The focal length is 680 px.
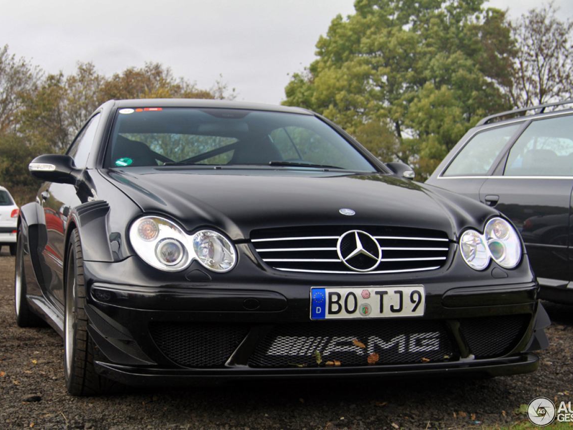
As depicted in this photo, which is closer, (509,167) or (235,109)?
(235,109)

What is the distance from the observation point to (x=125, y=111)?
13.4 feet

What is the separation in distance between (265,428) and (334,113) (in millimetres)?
36477

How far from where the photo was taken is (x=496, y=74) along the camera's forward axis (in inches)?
1363

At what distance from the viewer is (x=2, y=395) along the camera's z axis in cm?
304

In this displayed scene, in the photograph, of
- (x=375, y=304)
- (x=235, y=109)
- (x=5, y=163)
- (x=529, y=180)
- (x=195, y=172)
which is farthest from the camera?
(x=5, y=163)

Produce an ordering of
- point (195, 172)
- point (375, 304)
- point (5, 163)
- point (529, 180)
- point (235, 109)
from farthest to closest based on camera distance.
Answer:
1. point (5, 163)
2. point (529, 180)
3. point (235, 109)
4. point (195, 172)
5. point (375, 304)

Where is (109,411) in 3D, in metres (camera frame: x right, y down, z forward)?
(-0.73, 0.80, 2.78)

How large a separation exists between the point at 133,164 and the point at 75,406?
1.31 m

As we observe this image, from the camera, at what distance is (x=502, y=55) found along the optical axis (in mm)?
34243

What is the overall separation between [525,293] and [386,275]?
0.65 metres

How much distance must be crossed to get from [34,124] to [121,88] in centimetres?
537

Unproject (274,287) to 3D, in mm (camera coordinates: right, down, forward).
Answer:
(-43, 271, 2531)

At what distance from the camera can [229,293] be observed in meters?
2.49

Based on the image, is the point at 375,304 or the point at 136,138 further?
the point at 136,138

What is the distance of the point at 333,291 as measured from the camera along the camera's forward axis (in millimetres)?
2553

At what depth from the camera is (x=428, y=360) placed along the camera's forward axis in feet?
8.96

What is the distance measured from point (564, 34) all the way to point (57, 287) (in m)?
30.0

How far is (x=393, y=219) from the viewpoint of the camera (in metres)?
2.83

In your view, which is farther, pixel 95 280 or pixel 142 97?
pixel 142 97

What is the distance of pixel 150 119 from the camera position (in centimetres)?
403

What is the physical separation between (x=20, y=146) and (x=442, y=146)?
2293 cm

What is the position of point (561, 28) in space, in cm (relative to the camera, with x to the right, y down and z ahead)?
(1188, -802, 2949)
